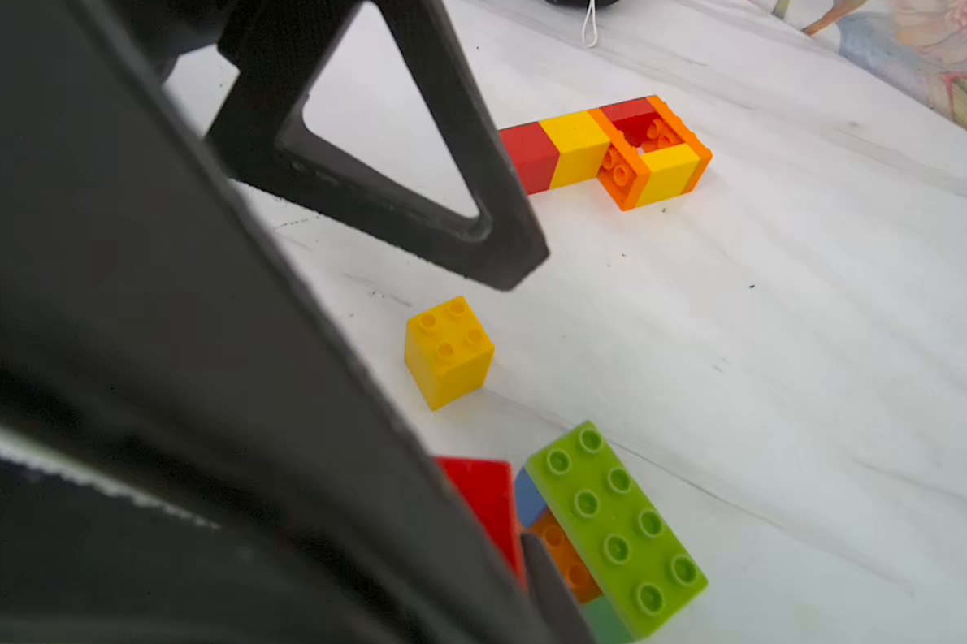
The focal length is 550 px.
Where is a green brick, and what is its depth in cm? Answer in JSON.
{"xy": [649, 578], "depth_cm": 18.8}
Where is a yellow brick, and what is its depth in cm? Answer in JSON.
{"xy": [578, 138], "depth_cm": 36.1}
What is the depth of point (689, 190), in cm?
37.7
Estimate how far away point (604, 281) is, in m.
0.333
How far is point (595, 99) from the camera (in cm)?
43.6
